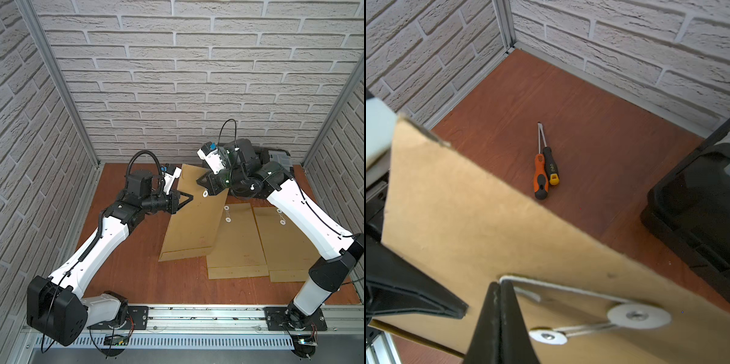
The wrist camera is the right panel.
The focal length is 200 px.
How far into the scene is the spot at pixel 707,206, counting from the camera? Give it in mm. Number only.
262
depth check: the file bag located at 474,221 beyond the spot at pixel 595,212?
No
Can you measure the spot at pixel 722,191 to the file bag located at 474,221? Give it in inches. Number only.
10.6
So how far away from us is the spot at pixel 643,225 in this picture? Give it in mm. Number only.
418
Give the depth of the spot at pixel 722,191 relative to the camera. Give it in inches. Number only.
10.0
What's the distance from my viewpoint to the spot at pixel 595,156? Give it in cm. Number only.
47.4
